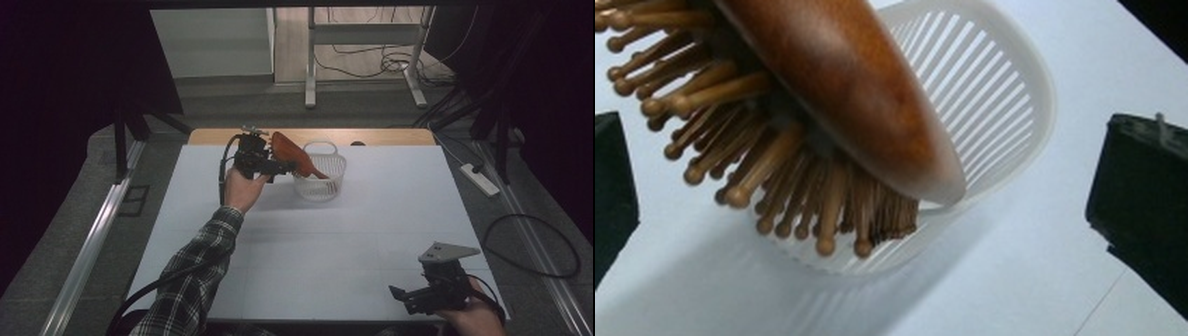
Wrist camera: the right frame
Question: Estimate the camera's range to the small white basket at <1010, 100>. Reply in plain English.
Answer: From the lens, the small white basket at <1010, 100> is about 0.235 m away.

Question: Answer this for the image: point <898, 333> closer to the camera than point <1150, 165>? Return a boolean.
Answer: False

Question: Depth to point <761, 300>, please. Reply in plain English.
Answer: The scene depth at point <761, 300> is 0.213 m.

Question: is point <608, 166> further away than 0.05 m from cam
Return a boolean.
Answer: True

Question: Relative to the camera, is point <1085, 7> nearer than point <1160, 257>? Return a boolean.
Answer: False

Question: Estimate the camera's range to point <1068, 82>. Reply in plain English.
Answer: In camera coordinates, point <1068, 82> has a depth of 0.395 m.

